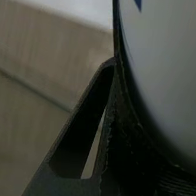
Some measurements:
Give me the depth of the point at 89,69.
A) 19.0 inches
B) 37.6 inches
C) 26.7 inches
C)
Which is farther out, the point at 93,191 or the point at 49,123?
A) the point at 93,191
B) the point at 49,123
B)
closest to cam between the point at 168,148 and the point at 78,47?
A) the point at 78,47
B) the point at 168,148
B)
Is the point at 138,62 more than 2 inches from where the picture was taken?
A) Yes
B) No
A)
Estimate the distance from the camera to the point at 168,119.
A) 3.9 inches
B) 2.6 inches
B)
